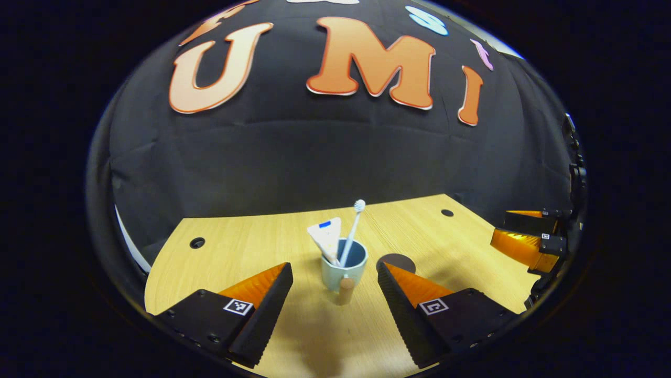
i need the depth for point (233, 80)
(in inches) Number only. 10.1
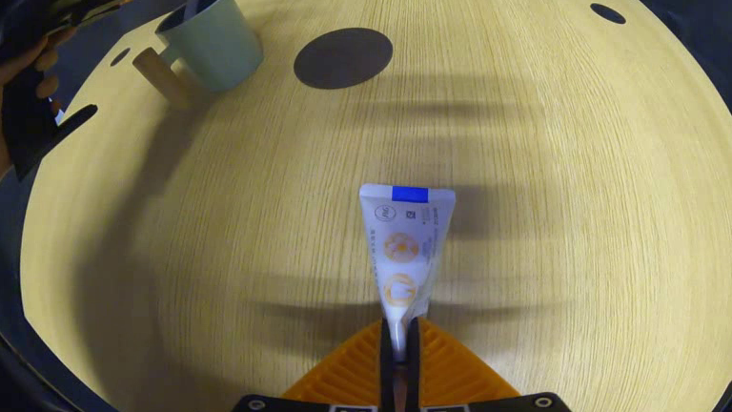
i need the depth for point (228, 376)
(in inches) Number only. 7.0
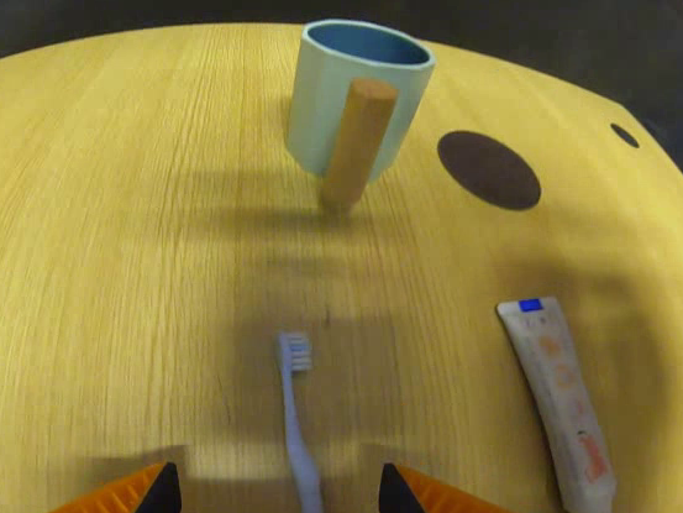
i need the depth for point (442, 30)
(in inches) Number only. 15.1
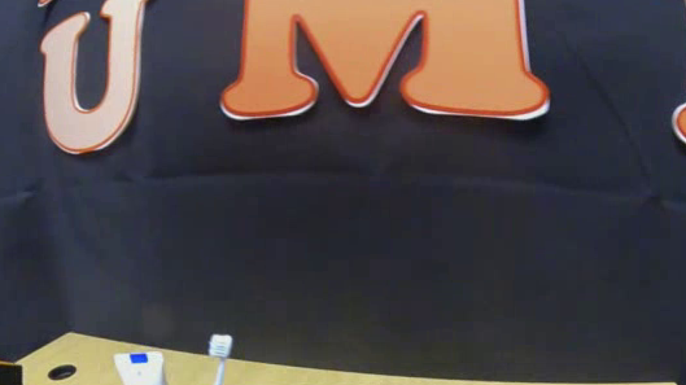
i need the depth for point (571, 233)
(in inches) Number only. 16.9
